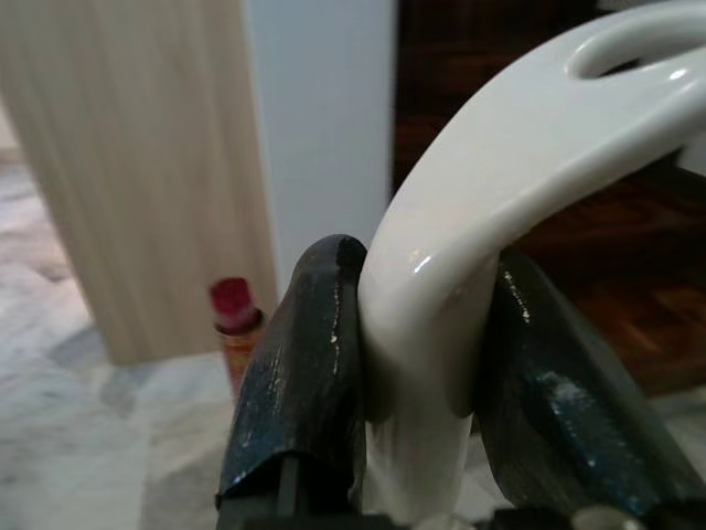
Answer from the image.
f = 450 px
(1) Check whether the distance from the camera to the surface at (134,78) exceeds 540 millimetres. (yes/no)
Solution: Yes.
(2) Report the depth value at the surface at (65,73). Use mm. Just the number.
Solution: 826
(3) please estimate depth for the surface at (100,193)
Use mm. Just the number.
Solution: 922
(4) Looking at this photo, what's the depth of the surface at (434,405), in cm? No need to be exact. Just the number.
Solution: 7
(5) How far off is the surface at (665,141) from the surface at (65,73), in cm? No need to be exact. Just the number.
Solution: 100
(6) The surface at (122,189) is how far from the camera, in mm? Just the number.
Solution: 924
